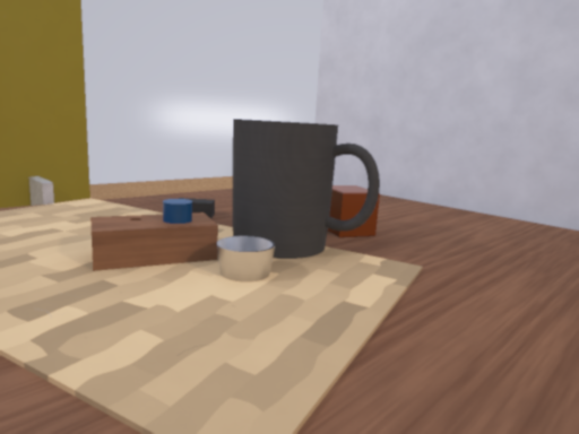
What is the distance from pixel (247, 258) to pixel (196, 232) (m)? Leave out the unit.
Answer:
0.060
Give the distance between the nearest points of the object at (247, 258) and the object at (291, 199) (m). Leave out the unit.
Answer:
0.019
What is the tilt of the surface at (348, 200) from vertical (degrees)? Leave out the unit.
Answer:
1
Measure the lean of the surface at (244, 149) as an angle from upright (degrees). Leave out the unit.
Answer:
1
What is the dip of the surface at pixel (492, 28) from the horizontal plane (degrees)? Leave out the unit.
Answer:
90
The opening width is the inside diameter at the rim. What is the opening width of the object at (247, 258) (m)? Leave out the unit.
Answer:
0.040
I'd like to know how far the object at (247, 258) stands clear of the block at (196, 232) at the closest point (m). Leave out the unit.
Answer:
0.015
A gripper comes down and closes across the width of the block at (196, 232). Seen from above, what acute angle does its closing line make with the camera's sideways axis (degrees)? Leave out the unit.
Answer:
64
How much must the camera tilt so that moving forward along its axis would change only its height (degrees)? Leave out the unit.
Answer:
77
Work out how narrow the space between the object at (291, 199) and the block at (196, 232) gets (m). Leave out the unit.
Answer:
0.024
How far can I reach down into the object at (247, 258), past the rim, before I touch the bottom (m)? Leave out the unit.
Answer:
0.021
